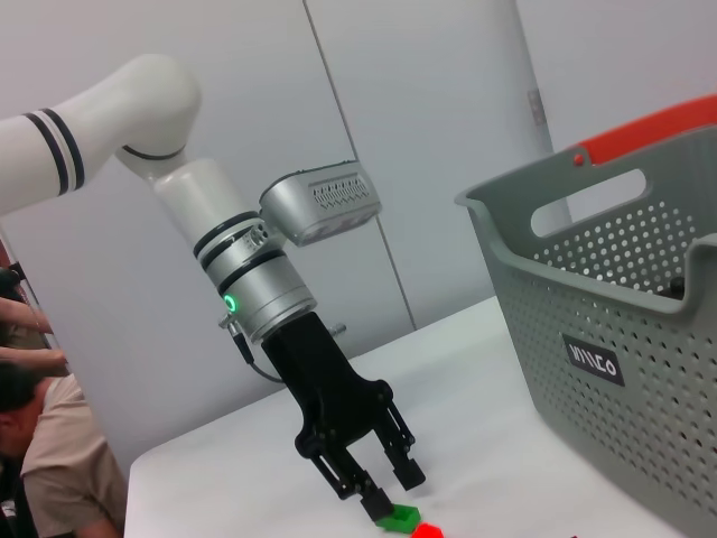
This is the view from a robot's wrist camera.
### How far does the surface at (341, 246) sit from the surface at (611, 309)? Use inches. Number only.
20.6

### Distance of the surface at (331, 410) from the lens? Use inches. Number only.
18.8

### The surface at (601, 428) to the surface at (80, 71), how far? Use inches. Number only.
25.1

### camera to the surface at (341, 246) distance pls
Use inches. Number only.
33.7

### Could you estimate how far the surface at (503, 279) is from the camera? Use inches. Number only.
19.6

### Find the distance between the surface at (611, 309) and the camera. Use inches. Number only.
14.2

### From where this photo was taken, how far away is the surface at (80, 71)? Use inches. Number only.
29.2

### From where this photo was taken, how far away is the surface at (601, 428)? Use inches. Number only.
17.0

